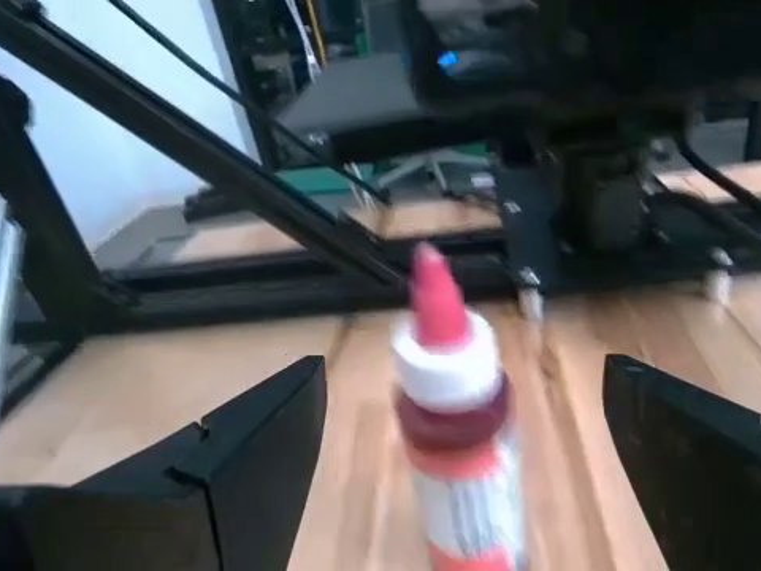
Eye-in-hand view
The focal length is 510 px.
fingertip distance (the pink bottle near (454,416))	1.2 in
